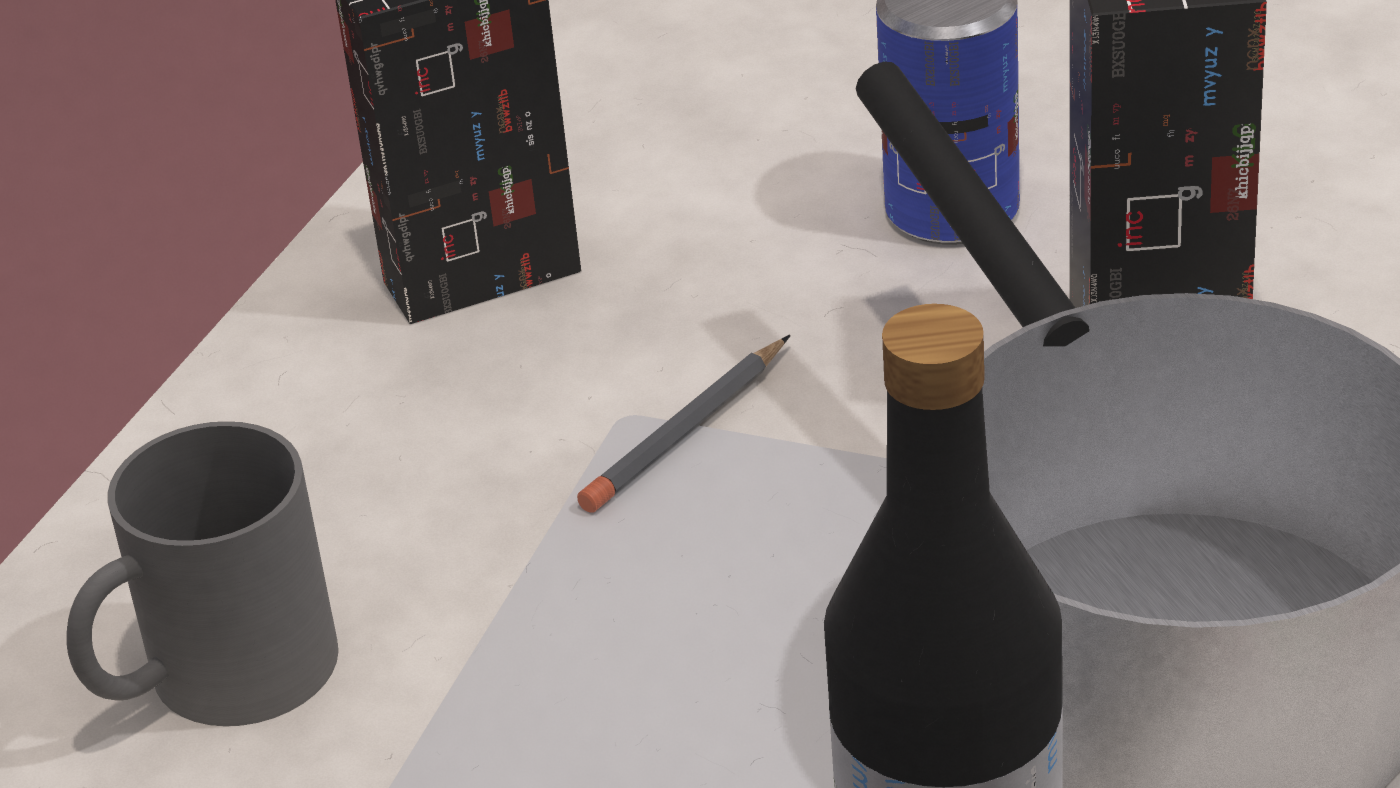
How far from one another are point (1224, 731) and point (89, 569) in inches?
20.04

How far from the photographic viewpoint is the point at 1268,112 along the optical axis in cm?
151.8

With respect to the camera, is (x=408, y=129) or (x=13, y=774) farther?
(x=408, y=129)

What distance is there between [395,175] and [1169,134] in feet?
1.187

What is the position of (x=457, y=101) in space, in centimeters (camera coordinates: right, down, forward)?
(-11.1, -13.4, 136.8)

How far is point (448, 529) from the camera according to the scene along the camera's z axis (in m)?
1.304

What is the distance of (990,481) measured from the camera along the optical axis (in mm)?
1215

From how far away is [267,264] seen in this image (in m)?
2.787

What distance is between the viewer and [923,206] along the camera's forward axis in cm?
143.2

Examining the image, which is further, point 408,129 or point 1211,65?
point 408,129

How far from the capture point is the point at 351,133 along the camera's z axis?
9.704ft

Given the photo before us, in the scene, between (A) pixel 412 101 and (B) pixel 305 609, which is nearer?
(B) pixel 305 609

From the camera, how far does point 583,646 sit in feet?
4.047

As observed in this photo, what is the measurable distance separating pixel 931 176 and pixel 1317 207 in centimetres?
27.6

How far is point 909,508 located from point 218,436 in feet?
1.329

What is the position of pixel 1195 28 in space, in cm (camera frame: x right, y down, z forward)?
(20.1, -14.9, 121.3)

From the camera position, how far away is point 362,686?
122.8 centimetres
